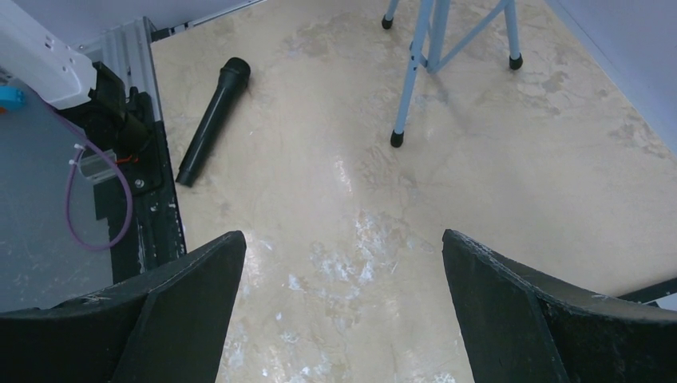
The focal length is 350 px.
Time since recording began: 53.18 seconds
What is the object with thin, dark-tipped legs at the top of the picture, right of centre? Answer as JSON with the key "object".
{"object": "a light blue-grey metal stand or stool, with only its legs in view"}
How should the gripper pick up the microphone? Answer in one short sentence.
Grip it gently around the middle of its handle and avoid squeezing the head.
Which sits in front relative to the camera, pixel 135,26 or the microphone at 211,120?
The microphone at 211,120.
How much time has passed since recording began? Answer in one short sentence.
It has been 53.18 seconds since recording began.
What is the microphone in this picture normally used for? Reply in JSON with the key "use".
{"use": "picking up a voice or other sound so it can be amplified or recorded"}
